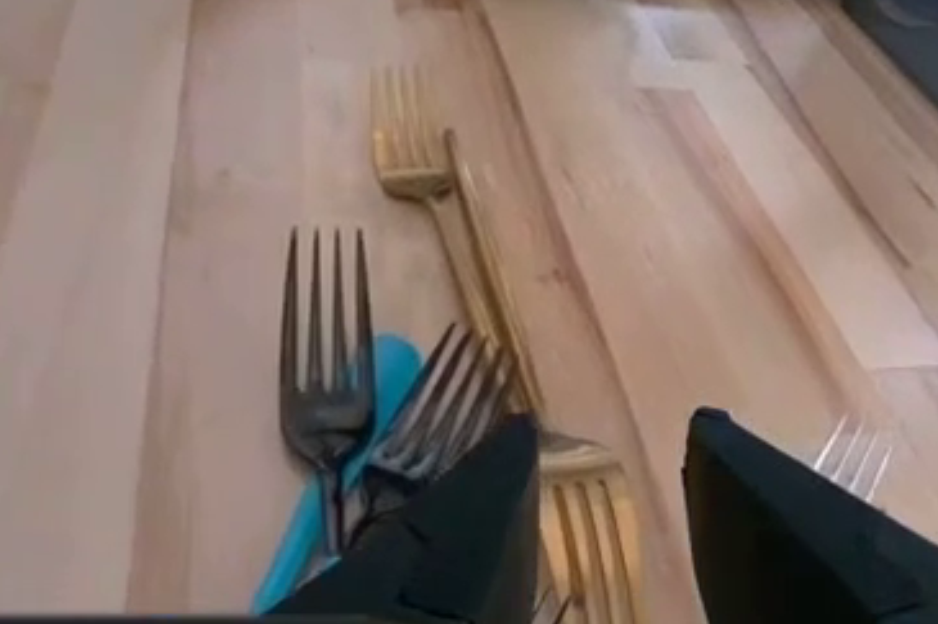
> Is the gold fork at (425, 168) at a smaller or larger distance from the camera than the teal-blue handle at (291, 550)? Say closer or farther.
Farther
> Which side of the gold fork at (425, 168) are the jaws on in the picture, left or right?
Right
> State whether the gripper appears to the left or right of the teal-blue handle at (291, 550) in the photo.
Right
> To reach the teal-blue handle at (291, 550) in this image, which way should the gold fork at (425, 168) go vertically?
Down
